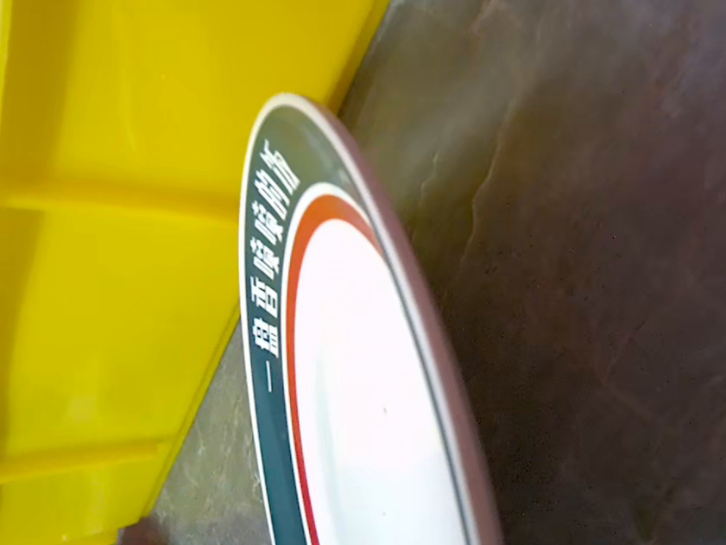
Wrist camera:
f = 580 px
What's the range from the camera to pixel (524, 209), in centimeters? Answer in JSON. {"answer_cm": 13.6}
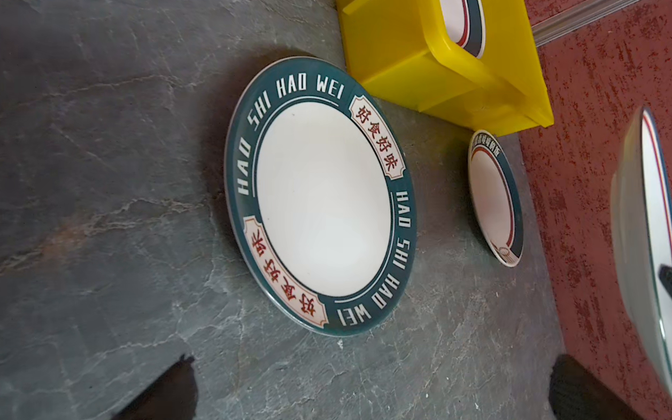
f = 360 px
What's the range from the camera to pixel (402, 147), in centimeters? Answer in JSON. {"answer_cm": 36.0}
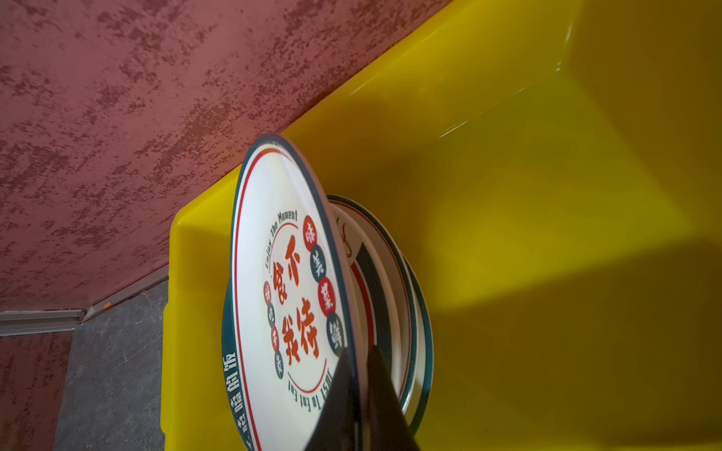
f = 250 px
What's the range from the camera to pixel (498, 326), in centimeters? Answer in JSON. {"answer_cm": 17.6}
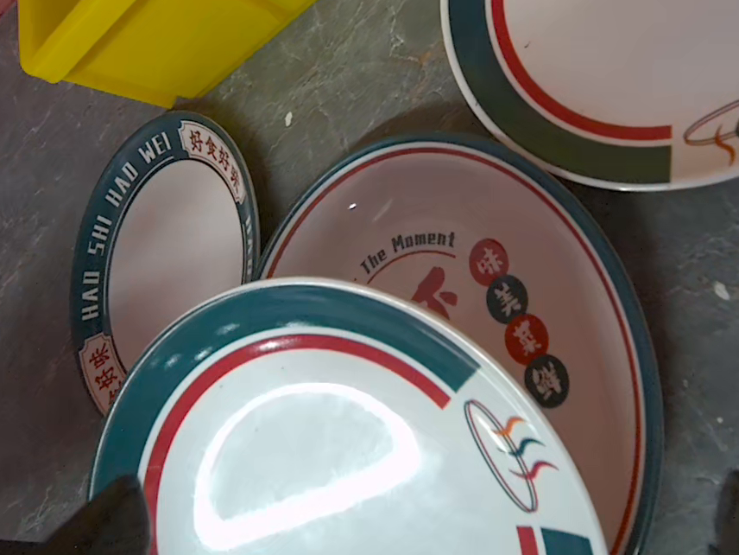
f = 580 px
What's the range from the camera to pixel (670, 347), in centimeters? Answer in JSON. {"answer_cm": 20.3}
